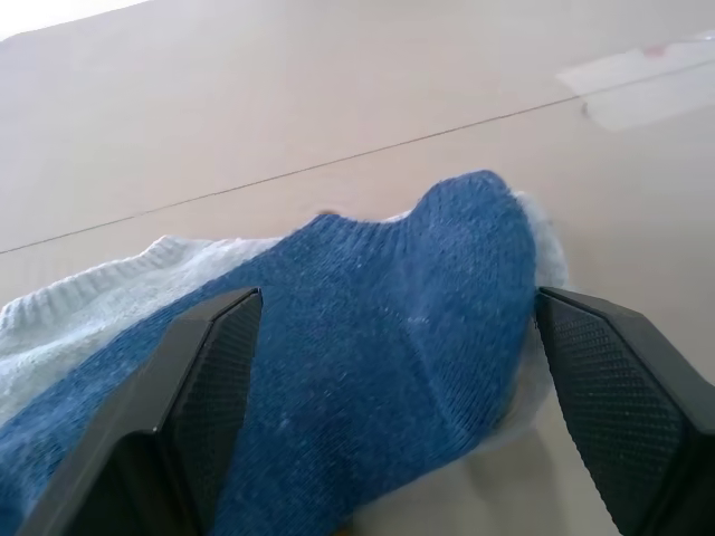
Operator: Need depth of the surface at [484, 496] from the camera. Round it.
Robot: 11 centimetres.
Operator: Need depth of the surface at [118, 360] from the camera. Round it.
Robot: 13 centimetres.
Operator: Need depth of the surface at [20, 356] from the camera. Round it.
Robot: 14 centimetres.
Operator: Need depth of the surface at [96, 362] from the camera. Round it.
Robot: 13 centimetres.
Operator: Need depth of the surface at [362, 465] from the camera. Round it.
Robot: 11 centimetres.
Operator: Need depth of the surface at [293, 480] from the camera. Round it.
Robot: 10 centimetres.
